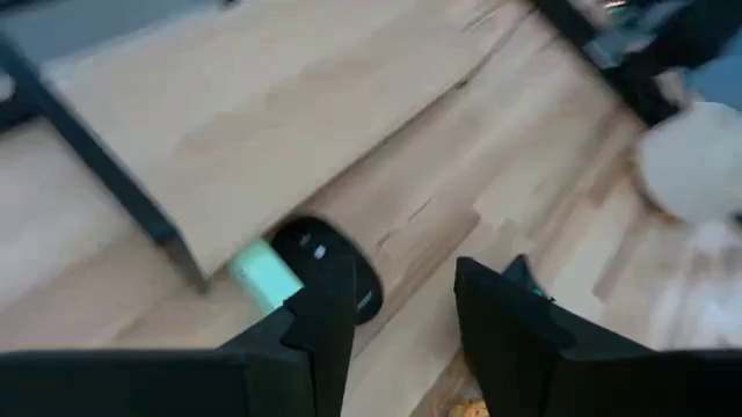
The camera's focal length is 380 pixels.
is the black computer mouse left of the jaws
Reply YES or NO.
YES.
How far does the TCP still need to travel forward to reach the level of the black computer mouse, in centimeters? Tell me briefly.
21.1 cm.
